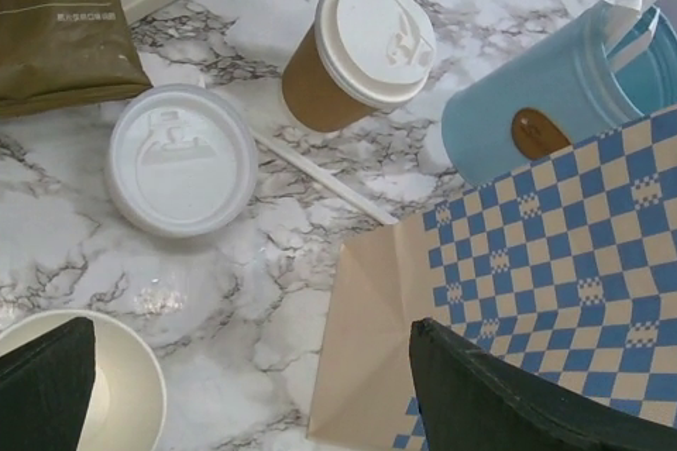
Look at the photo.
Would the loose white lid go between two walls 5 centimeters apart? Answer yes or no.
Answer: No
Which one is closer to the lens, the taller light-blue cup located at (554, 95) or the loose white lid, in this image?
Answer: loose white lid
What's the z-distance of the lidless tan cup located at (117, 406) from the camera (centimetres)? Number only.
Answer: 32.0
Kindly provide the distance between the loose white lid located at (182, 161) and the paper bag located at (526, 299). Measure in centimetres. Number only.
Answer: 21.6
